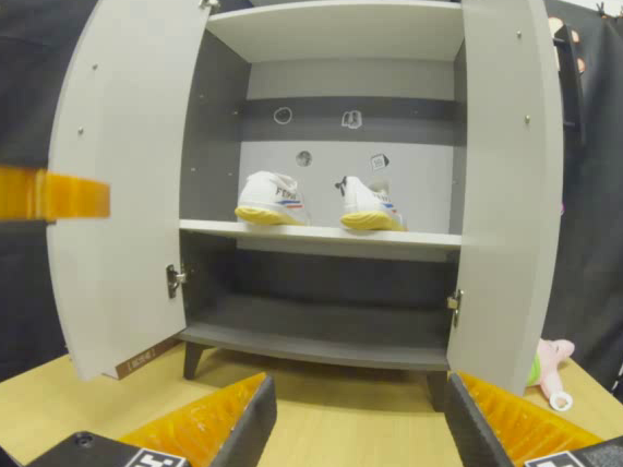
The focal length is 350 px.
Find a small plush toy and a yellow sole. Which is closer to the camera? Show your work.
Small plush toy: at (553, 349), depth ≈ 66.6 cm
Yellow sole: at (369, 222), depth ≈ 47.4 cm
Compare the depths: 47.4 < 66.6
Closer to the camera: yellow sole
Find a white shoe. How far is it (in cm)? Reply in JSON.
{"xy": [272, 202], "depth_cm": 47.9}
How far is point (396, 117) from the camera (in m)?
0.73
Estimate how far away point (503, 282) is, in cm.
31.2
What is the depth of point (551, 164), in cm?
22.5
